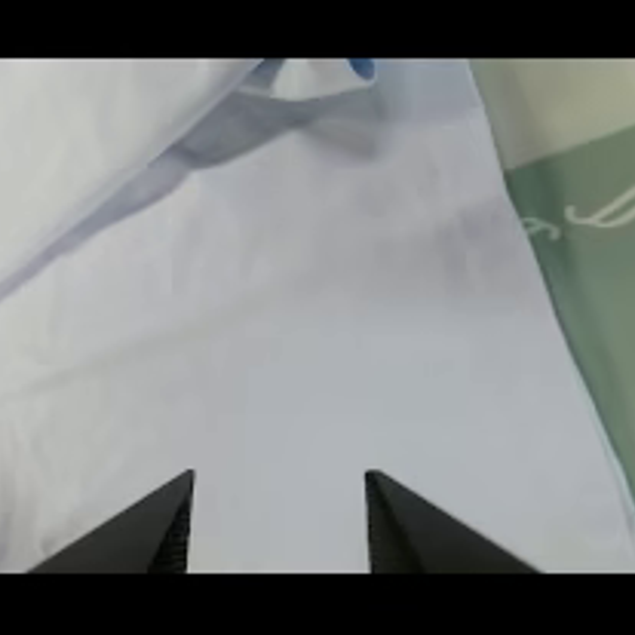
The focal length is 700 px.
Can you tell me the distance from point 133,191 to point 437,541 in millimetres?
238

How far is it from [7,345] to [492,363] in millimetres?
318

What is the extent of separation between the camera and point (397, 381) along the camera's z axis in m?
0.260

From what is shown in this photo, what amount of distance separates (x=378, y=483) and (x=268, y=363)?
124mm

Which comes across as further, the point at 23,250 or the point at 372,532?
the point at 23,250

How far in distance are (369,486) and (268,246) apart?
5.00 inches

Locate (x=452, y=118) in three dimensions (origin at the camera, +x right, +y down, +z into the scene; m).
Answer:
(0.041, -0.061, 0.224)

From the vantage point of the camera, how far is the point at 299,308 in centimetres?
28.2

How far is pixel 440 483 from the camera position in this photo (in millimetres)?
258

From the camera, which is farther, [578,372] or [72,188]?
[72,188]

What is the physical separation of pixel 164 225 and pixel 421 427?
15.0 cm

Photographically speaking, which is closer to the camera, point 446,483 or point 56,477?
point 446,483

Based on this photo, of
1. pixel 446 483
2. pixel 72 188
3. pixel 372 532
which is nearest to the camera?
pixel 372 532

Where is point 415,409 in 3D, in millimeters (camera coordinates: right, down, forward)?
(36, 34, 258)

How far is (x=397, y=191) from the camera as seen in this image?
0.243 metres

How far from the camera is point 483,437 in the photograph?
0.243 meters

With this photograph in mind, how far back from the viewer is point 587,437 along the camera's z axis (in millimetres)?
221

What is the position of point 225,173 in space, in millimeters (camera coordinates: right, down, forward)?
(-38, -59, 289)

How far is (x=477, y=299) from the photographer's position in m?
0.233

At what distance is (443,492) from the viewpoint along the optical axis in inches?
10.14

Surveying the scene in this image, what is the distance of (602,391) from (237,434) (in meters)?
0.164

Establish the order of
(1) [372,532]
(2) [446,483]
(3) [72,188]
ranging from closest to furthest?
(1) [372,532] < (2) [446,483] < (3) [72,188]

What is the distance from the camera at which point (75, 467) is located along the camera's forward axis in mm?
414
